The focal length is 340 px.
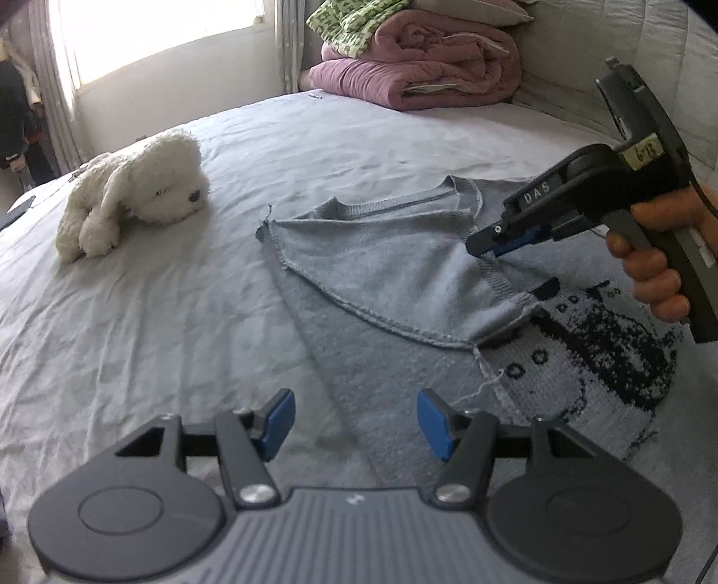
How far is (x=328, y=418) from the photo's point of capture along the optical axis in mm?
183

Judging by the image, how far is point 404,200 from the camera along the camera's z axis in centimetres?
35.7

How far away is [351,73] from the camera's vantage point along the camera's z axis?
0.81 m

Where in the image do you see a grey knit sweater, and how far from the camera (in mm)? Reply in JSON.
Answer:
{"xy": [395, 288], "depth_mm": 244}

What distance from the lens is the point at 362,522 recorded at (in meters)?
0.06

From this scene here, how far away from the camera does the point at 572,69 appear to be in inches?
23.73

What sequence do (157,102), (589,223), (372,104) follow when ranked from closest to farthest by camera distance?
(589,223) → (372,104) → (157,102)

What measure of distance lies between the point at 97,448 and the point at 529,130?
0.86 m

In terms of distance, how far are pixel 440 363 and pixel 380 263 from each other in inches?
4.10

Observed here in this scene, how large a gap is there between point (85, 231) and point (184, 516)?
0.45 m

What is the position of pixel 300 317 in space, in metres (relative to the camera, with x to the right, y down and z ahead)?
(-0.039, 0.000, 0.240)

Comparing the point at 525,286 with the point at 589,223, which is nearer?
the point at 589,223

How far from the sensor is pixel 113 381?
0.21m

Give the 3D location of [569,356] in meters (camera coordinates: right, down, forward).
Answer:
(0.141, 0.025, 0.188)

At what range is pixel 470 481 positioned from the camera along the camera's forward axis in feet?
0.21

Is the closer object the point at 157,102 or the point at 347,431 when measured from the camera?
the point at 347,431

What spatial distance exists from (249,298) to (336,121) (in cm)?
61.1

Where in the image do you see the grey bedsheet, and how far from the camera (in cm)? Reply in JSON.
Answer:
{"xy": [134, 342], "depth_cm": 23.6}

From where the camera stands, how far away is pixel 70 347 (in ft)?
0.77

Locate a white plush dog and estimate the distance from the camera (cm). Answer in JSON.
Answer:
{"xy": [134, 211], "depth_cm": 36.4}
